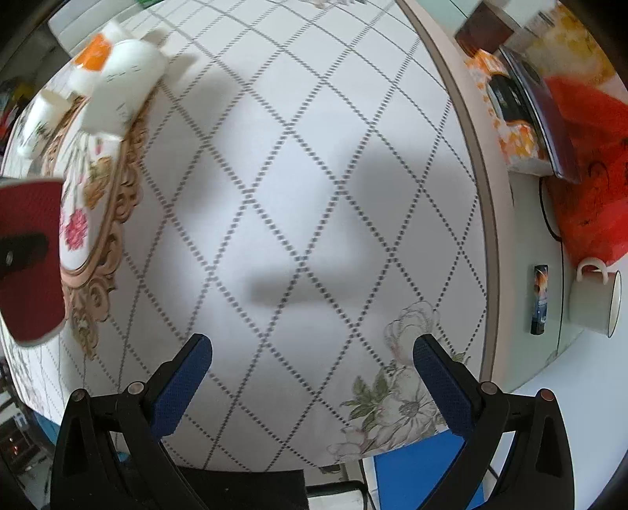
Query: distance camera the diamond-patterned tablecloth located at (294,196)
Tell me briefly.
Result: The diamond-patterned tablecloth located at (294,196) sits about 147 millimeters away.
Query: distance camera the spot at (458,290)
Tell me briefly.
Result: The spot at (458,290) sits about 158 millimeters away.
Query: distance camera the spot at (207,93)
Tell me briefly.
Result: The spot at (207,93) sits about 132 millimeters away.
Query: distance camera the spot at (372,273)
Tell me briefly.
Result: The spot at (372,273) sits about 155 millimeters away.
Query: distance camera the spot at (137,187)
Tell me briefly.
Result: The spot at (137,187) sits about 141 millimeters away.
